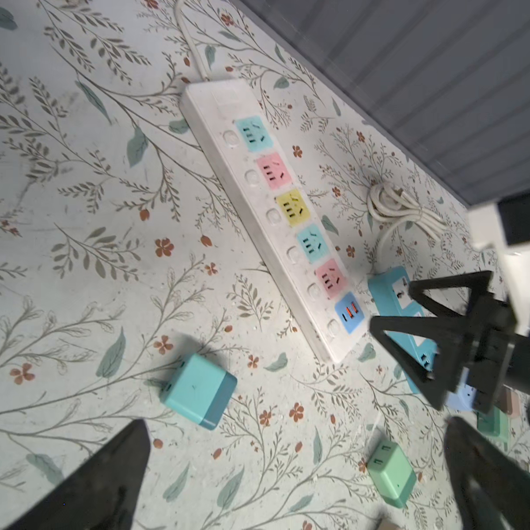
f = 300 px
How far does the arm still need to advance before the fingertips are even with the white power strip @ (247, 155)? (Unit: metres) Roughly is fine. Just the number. 0.26
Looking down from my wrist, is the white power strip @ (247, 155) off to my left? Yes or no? Yes.
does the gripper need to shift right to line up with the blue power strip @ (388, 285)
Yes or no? Yes.
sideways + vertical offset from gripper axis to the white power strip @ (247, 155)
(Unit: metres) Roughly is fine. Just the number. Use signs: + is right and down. -0.05, -0.04
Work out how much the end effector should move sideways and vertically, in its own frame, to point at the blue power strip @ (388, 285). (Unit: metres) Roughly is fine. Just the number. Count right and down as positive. 0.12, 0.11
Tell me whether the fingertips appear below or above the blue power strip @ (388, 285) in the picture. Below.
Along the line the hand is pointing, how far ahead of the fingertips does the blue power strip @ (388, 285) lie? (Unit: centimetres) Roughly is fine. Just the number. 27
